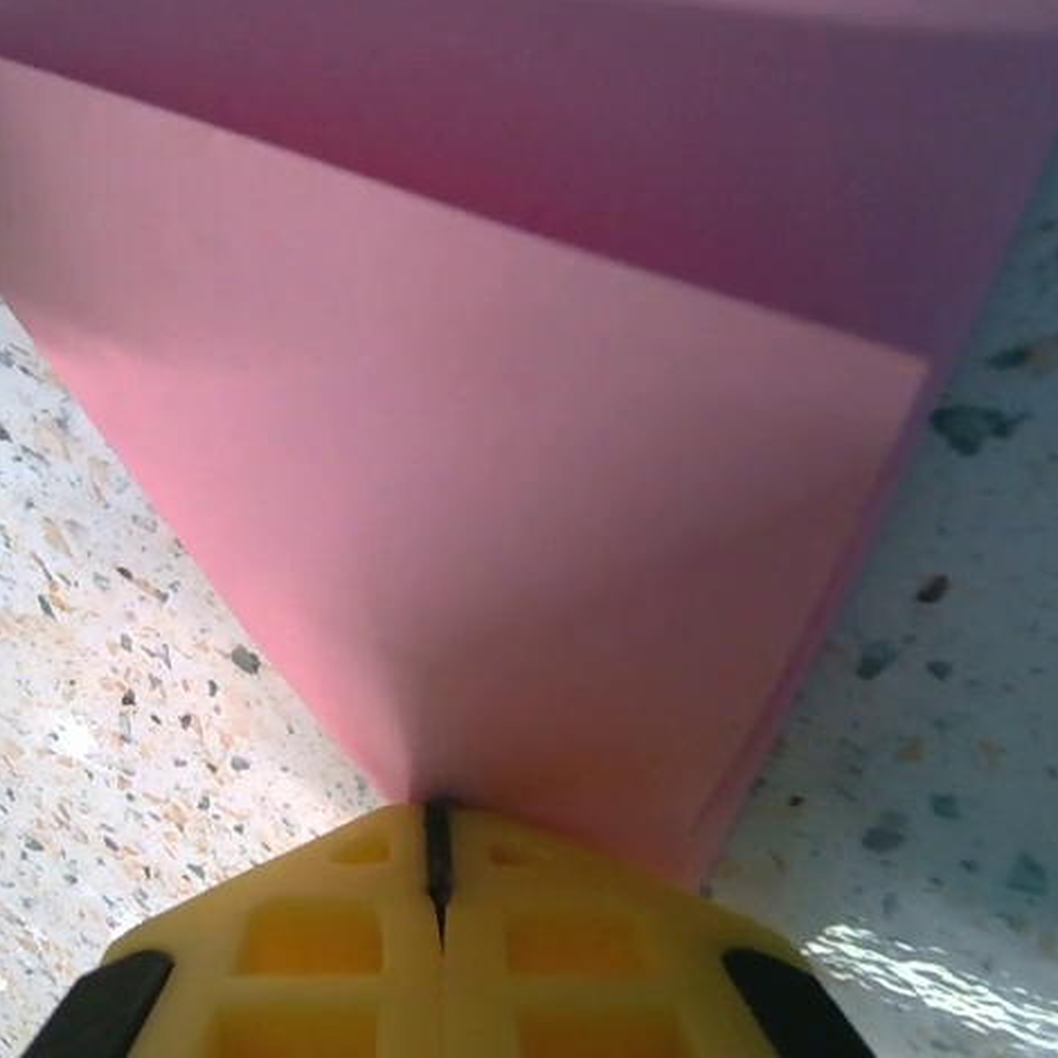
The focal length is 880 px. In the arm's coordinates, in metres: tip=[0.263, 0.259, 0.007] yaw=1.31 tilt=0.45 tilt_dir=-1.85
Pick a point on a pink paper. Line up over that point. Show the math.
Pink paper: at (512, 320)
Where the gripper would land: (450, 847)
Error right in the picture ~ 0.008 m
Error up in the picture ~ 0.057 m
Picture right, in the arm's axes = (cos(yaw), sin(yaw)) = (cos(1.31), sin(1.31)) = (0.258, 0.966)
Picture up, in the arm's axes = (-sin(yaw), cos(yaw)) = (-0.966, 0.258)
Move = error right * picture right + error up * picture up = 0.008 * (0.258, 0.966) + 0.057 * (-0.966, 0.258) = (-0.053, 0.022) m
Goal = tip + move = (0.263, 0.259) + (-0.053, 0.022) = (0.210, 0.281) m
Distance to move = sqrt((-0.053)**2 + 0.022**2) = 0.057 m
Lined up before the move (within 0.02 m)? 0.057 >= 0.02, so no
